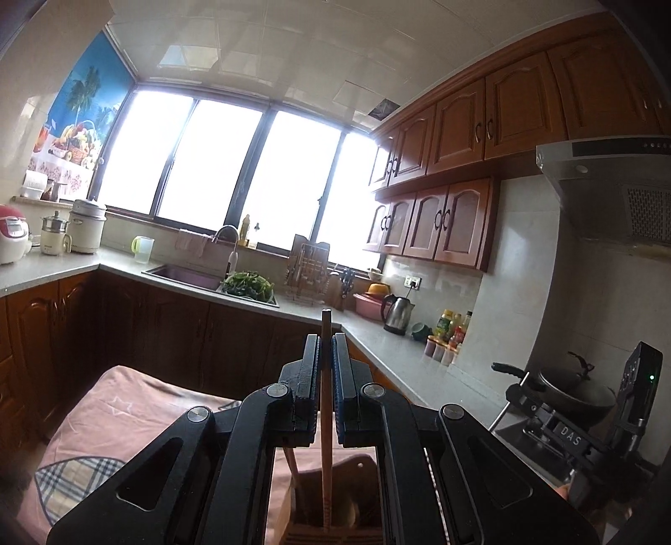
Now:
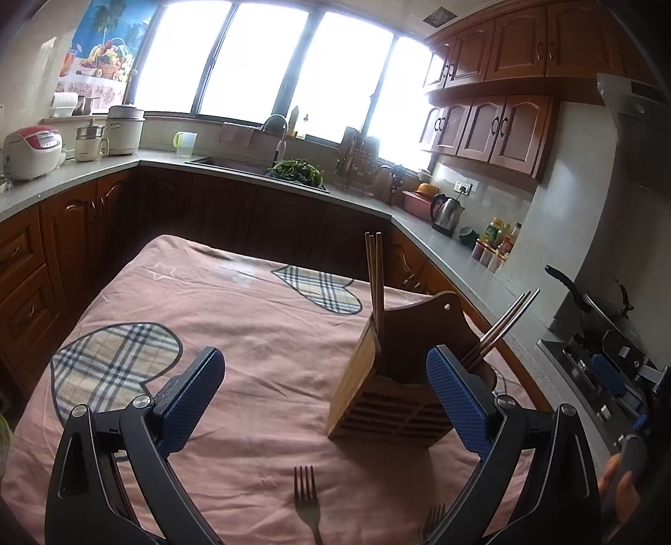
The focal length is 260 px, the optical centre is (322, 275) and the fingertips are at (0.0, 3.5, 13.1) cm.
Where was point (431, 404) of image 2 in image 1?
[353, 536]
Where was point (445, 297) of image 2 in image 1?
[357, 458]
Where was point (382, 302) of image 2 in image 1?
[297, 469]
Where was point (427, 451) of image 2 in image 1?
out of view
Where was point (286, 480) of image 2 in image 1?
out of view
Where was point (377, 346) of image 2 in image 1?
[292, 505]
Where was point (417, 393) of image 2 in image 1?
[336, 532]
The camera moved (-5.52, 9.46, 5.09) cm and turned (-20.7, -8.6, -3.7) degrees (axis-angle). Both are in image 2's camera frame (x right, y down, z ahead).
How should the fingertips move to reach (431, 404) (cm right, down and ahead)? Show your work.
Same point in image 1: (353, 536)
Lens distortion: too large to triangulate
Depth by eye ≈ 21.7 cm
Right of the camera ≈ 10.8 cm
Down from the camera ≈ 12.8 cm
Offset = (right, down, depth) − fingertips = (10.8, 12.8, 21.7) − (0.0, 3.5, 13.1) = (10.8, 9.3, 8.6) cm
Is that point where the fingertips would close? no
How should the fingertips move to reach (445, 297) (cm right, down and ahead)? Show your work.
Same point in image 1: (357, 458)
Lens distortion: too large to triangulate
Depth by eye ≈ 24.1 cm
Right of the camera ≈ 12.4 cm
Down from the camera ≈ 2.2 cm
Offset = (right, down, depth) − fingertips = (12.4, 2.2, 24.1) − (0.0, 3.5, 13.1) = (12.4, -1.3, 11.0) cm
Is that point where the fingertips would close? no
